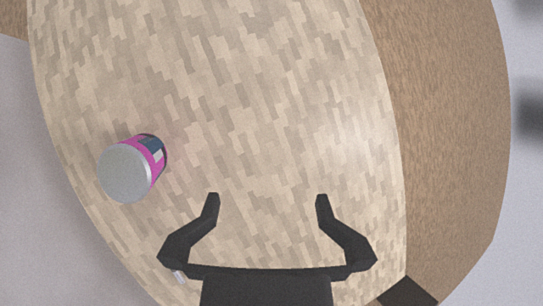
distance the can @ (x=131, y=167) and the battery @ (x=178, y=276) 26.5 cm
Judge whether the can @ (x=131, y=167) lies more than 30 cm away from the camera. no
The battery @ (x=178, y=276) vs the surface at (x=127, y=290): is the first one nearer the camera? yes
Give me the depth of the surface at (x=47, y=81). 23.2 cm
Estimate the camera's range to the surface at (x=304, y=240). 42.6 cm
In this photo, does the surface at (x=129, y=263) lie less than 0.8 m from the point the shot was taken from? yes
